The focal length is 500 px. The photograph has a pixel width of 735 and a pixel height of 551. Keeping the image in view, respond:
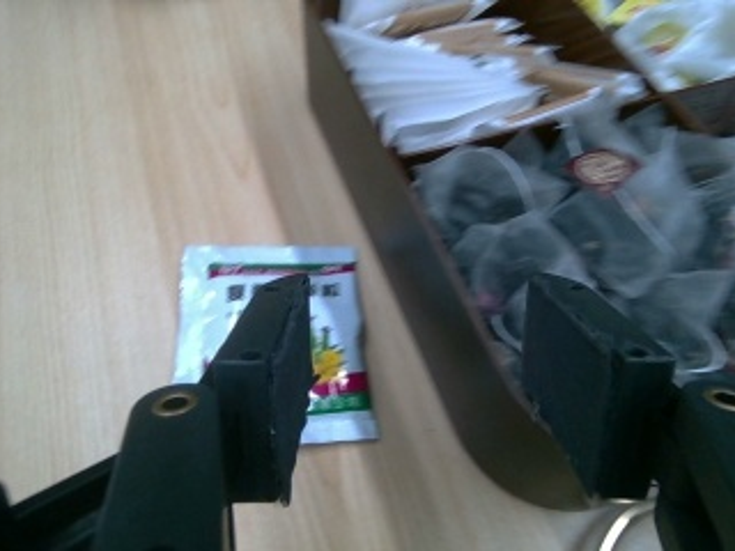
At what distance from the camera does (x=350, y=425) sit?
177 mm

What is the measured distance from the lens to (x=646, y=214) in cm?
16.0

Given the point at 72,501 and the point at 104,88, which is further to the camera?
the point at 104,88

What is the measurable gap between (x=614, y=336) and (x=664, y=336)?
0.302ft

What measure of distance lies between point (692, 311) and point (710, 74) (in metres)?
0.134

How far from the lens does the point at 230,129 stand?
0.811 feet

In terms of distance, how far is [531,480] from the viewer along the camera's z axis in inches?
5.93

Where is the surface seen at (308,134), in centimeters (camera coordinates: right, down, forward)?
(-2.9, -7.0, 24.9)

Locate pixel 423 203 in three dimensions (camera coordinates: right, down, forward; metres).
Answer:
(0.018, -0.024, 0.163)

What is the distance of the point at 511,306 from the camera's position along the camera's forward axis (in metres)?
0.151

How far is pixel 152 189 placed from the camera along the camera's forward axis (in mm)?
226

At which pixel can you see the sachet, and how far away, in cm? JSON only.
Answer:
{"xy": [334, 336], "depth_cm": 19.1}

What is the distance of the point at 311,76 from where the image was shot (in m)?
0.235

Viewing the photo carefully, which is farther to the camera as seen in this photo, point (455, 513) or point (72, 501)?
point (455, 513)

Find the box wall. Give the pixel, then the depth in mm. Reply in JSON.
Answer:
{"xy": [400, 283], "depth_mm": 192}

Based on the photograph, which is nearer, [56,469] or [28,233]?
[56,469]

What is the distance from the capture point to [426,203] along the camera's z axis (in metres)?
0.163

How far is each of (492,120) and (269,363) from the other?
5.82 inches

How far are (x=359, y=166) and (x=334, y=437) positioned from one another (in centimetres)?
10.3
